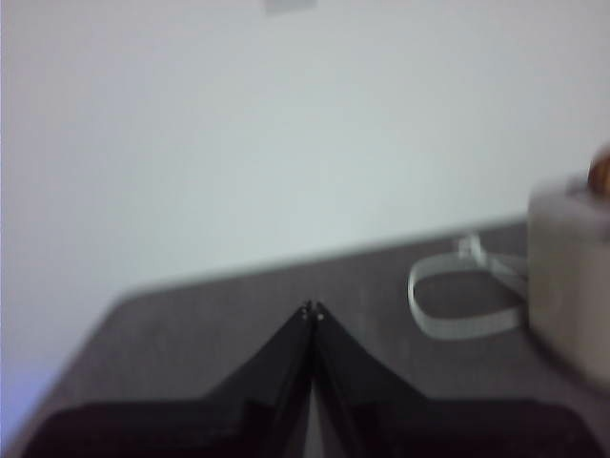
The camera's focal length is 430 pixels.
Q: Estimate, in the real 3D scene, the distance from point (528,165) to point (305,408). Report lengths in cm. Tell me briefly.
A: Roughly 83.7cm.
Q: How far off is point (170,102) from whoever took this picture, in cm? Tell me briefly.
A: Estimated at 70.7cm.
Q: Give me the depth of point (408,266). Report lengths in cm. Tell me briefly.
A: Roughly 70.4cm.
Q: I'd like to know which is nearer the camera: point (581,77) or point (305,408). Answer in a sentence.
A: Point (305,408) is in front.
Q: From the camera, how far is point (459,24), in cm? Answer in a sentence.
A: I'd estimate 72.1cm.
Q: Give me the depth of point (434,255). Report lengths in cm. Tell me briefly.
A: Depth: 72.5cm.
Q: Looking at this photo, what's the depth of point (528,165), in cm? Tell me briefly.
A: Maybe 82.3cm.
